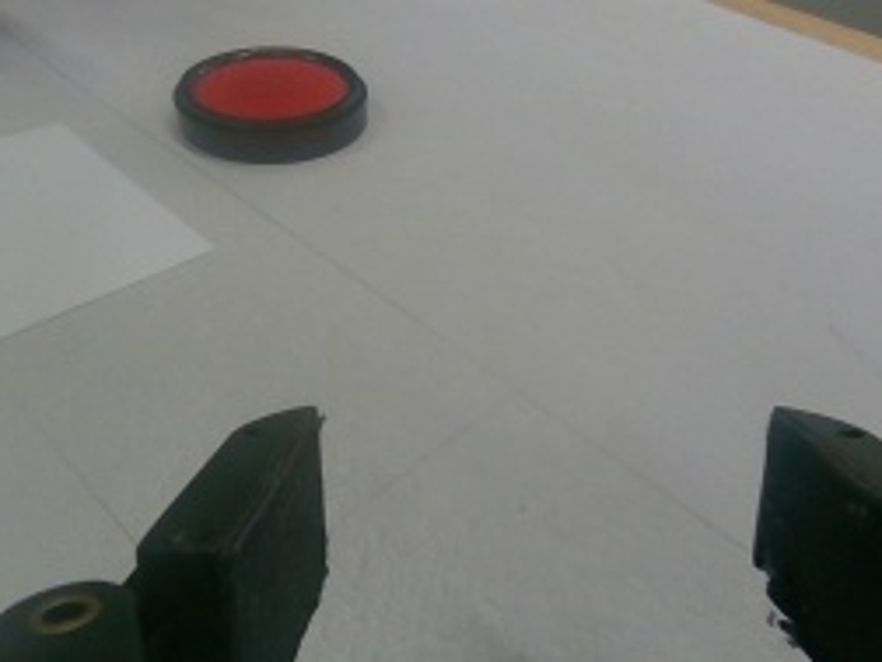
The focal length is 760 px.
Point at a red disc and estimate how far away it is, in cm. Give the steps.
Location: (267, 89)
Endpoints: (194, 89), (348, 89)
Size in the image = 348 - 194 = 154 px
True size: about 5.5 cm
Depth = focal length * true size / size in the image = 760 * 5.5 / 154 = 27.1 cm
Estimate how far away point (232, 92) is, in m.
0.27
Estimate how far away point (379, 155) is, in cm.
27.0
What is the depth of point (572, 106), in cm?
30.7
